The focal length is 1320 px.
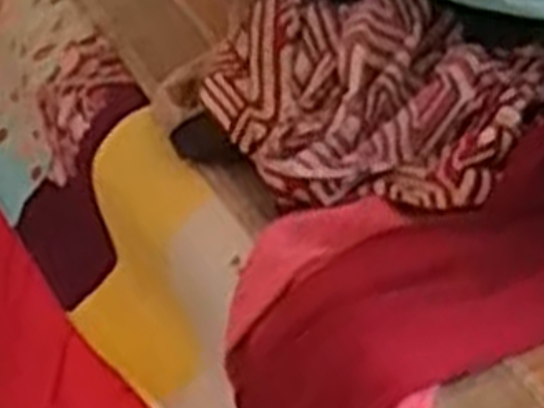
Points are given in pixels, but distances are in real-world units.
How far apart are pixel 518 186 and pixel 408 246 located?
0.187ft

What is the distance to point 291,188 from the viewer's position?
2.098 feet

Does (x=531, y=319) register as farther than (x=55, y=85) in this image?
No

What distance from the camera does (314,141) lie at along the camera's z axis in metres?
0.649

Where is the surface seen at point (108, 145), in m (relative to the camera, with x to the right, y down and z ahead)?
(-0.096, -0.035, 0.770)

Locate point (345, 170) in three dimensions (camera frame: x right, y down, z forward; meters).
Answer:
(0.036, -0.017, 0.637)

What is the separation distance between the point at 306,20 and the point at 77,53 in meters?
0.209

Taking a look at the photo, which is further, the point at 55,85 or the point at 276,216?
the point at 55,85

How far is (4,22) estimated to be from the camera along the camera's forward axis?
974 millimetres

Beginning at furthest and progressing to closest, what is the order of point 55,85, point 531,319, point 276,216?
point 55,85 > point 276,216 > point 531,319

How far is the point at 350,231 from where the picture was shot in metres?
0.640

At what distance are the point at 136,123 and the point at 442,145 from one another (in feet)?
0.667

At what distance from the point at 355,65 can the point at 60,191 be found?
303 millimetres

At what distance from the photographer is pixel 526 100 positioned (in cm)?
64.2

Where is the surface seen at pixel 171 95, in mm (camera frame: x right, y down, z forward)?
(-57, -62, 745)

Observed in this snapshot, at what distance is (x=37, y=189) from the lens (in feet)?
2.929

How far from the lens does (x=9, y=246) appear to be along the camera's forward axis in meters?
1.049

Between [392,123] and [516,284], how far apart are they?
0.105 m

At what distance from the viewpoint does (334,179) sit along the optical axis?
0.637m

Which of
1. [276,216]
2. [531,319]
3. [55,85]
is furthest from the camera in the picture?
[55,85]

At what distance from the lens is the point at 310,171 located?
0.638 meters

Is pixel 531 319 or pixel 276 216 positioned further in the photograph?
pixel 276 216

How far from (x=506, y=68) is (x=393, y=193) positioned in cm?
8.3
